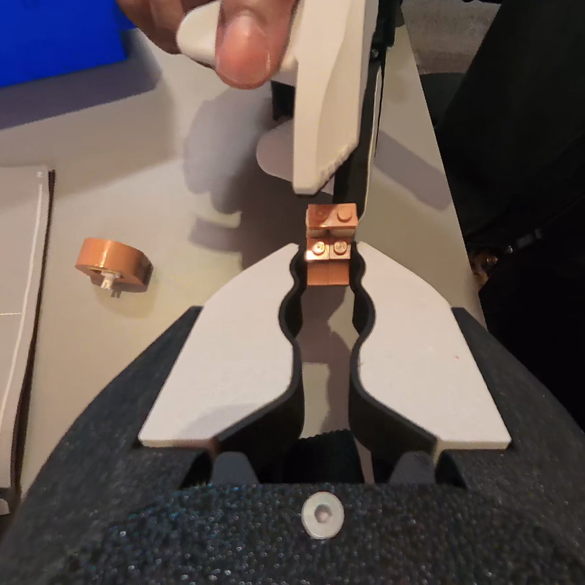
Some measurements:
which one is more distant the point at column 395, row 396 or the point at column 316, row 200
point at column 316, row 200
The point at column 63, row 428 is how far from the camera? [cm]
21.0
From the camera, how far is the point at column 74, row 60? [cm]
25.2
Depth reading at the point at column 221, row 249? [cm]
24.5
